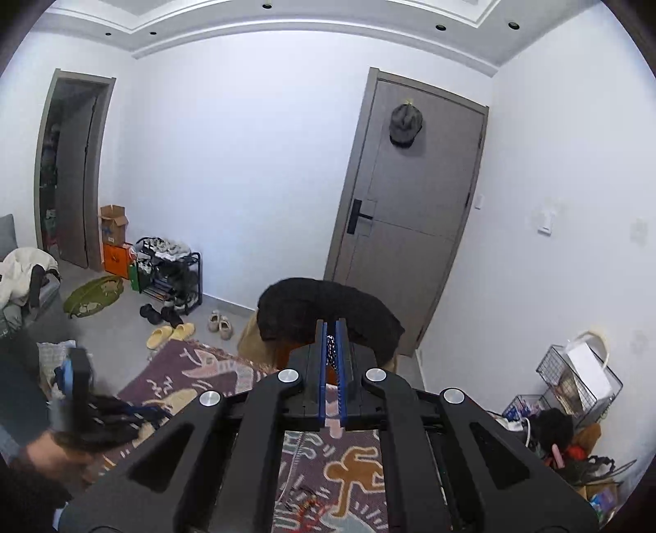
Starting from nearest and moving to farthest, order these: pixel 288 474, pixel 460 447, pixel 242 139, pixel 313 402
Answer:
pixel 460 447 → pixel 313 402 → pixel 288 474 → pixel 242 139

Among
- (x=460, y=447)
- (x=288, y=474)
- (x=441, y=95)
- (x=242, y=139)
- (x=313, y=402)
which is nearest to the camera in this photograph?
(x=460, y=447)

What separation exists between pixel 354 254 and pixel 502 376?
1235mm

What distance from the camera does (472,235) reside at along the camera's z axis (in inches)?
57.02

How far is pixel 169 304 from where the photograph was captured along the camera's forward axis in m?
1.752

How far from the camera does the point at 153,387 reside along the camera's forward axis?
0.452 m

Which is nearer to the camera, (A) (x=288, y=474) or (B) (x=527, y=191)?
(A) (x=288, y=474)

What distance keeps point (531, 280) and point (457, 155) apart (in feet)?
3.381

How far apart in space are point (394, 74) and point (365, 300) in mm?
1508

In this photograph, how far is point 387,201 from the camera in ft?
5.286

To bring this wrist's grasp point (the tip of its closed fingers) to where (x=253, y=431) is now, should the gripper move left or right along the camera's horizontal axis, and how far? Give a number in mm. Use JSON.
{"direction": "left", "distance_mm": 21}

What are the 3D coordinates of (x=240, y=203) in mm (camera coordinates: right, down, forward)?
(-641, -433, 1736)

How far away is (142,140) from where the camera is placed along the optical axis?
63.83 inches

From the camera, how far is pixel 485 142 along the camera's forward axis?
4.480 ft

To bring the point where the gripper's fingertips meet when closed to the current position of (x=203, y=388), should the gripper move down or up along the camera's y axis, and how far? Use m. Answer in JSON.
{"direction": "down", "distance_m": 0.276}

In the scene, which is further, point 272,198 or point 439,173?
point 272,198

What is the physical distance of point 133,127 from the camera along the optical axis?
5.188ft

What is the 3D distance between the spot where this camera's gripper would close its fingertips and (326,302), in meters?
0.687

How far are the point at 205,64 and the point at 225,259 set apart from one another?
5.441 feet

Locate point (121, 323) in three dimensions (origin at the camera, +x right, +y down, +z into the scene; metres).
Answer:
(-1.634, 0.479, 1.456)

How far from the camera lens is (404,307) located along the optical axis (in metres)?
1.840

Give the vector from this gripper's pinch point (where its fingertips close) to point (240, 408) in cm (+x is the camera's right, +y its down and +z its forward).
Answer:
(-2.8, 0.9, -6.4)

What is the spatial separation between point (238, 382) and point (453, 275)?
61.46 inches

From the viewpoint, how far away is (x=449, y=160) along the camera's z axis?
4.793 ft

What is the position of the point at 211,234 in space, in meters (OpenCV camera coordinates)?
(-0.925, -0.225, 1.842)

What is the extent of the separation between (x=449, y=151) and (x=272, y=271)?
1538 mm

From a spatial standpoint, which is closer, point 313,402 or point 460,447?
point 460,447
